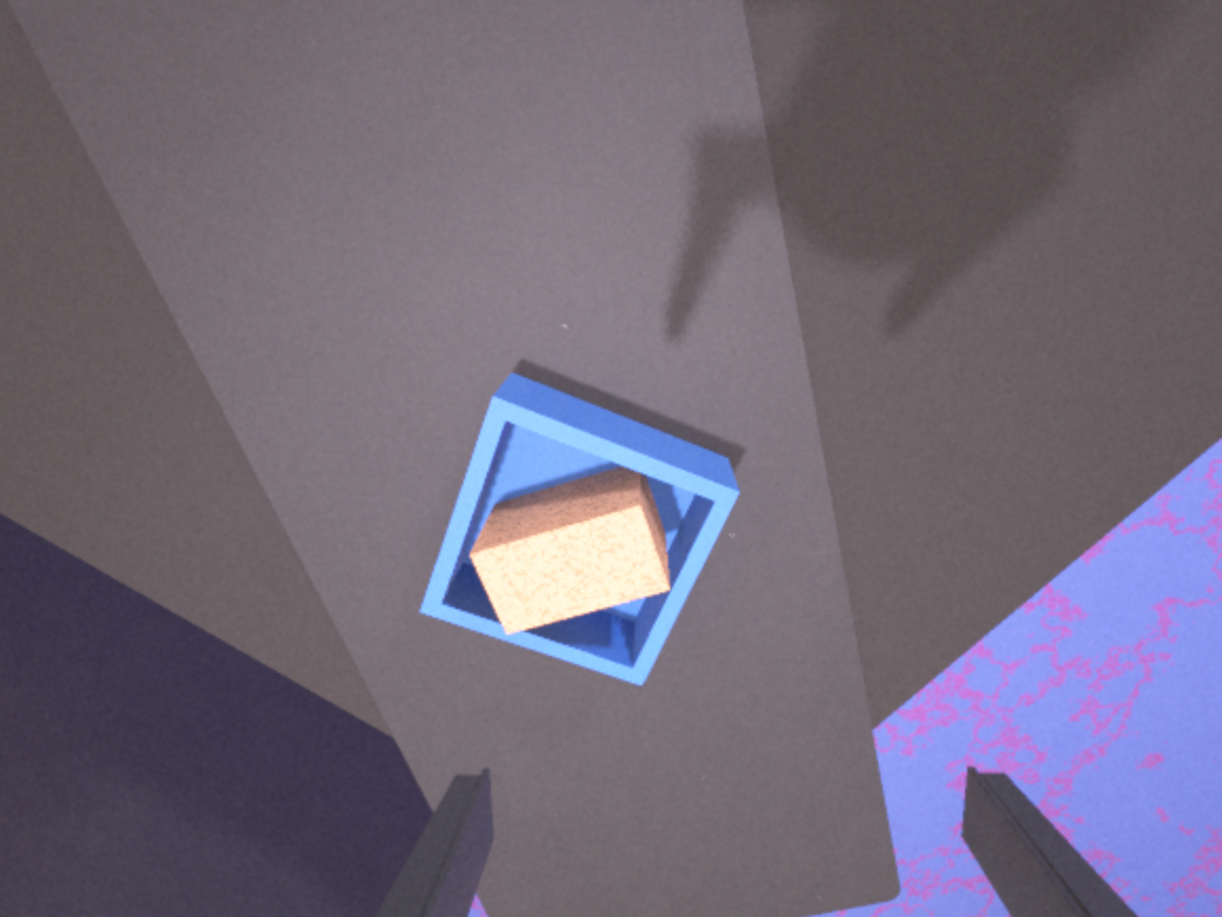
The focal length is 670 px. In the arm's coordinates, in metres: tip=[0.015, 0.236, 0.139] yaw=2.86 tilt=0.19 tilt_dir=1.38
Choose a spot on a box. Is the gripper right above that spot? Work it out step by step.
Box: at (572, 549)
Going straight down, the gripper lands at: (670, 407)
Offset right in the picture ≈ -0.041 m
Offset up in the picture ≈ -0.042 m
Picture right, in the arm's axes = (cos(yaw), sin(yaw)) = (cos(2.86), sin(2.86)) = (-0.961, 0.278)
Picture up, in the arm's axes = (-sin(yaw), cos(yaw)) = (-0.278, -0.961)
Move = offset right · picture right + offset up · picture up = -0.041 · (-0.961, 0.278) + (-0.042) · (-0.278, -0.961) = (0.051, 0.029) m
New position = tip + move = (0.015, 0.236) + (0.051, 0.029) = (0.066, 0.265) m
Length of the move = √(0.051² + 0.029²) = 0.059 m
Lined up (within 0.02 m)? 0.059 ≥ 0.02, so no
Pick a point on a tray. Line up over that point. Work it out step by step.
Tray: at (553, 464)
Going straight down, the gripper lands at: (670, 407)
Offset right in the picture ≈ -0.054 m
Offset up in the picture ≈ -0.025 m
Picture right, in the arm's axes = (cos(yaw), sin(yaw)) = (cos(2.86), sin(2.86)) = (-0.961, 0.278)
Picture up, in the arm's axes = (-sin(yaw), cos(yaw)) = (-0.278, -0.961)
Move = offset right · picture right + offset up · picture up = -0.054 · (-0.961, 0.278) + (-0.025) · (-0.278, -0.961) = (0.059, 0.009) m
New position = tip + move = (0.015, 0.236) + (0.059, 0.009) = (0.074, 0.245) m
Length of the move = √(0.059² + 0.009²) = 0.060 m
Lined up before moving (within 0.02 m)? 0.060 ≥ 0.02, so no
